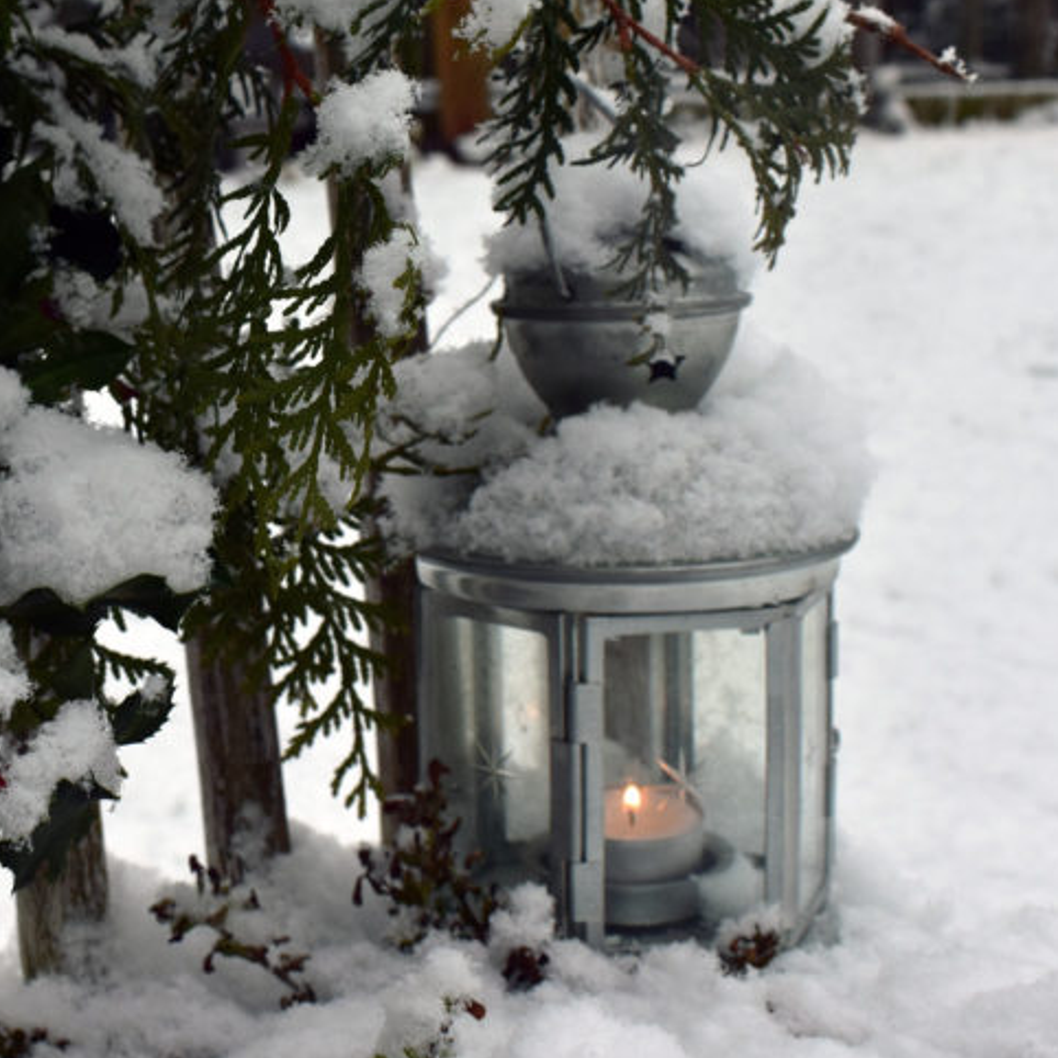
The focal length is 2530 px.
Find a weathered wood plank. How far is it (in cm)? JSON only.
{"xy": [238, 753], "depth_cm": 92.2}
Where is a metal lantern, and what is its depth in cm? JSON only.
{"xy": [637, 736], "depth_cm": 88.0}
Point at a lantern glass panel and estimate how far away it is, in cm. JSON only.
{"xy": [813, 756], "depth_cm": 87.4}
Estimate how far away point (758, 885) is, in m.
0.88
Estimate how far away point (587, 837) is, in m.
0.85
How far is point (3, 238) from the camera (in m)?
0.70
